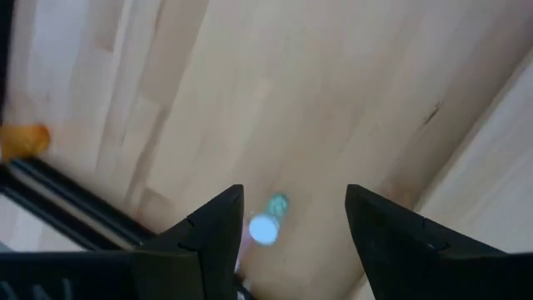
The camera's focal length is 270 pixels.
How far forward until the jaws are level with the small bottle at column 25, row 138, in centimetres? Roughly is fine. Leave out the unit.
24

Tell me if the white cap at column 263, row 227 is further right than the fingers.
nope

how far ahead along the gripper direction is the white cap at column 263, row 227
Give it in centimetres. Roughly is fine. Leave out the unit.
11

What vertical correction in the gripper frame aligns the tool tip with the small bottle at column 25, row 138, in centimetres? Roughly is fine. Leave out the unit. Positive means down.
5

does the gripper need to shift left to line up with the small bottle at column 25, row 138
yep

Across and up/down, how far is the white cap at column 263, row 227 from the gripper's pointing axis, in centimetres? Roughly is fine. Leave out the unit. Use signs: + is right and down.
-2, 9

